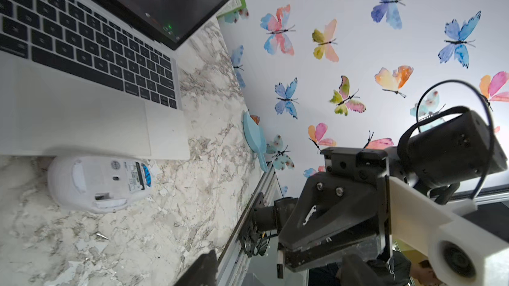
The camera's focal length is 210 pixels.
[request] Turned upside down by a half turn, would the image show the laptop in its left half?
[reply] No
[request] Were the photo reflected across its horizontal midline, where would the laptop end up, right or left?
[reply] Left
